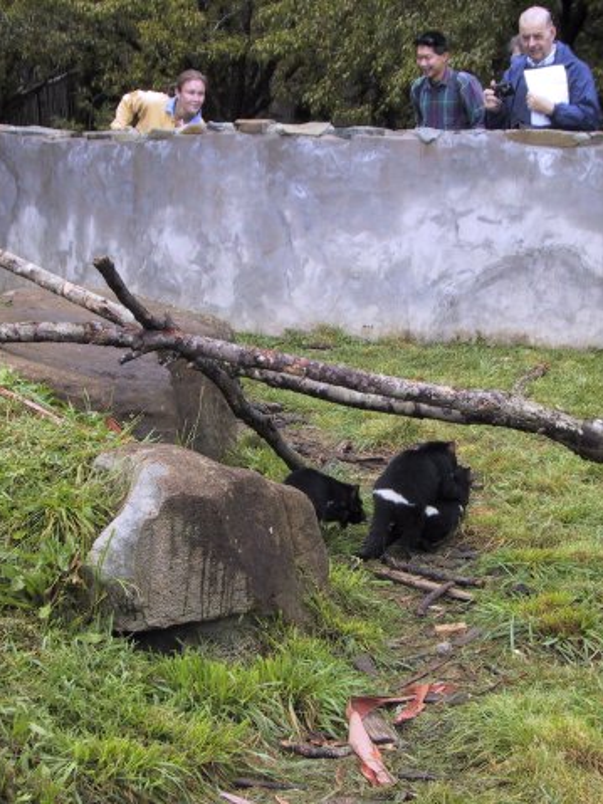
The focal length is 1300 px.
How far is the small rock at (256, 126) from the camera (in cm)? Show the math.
Opposite edges: (234, 124), (274, 124)
Real size ≈ 33.2 cm
Size in the image = 274 − 234 = 40 px
Distance = focal length × real size ÷ size in the image = 1300 × 33.2 ÷ 40 = 1079.0 cm
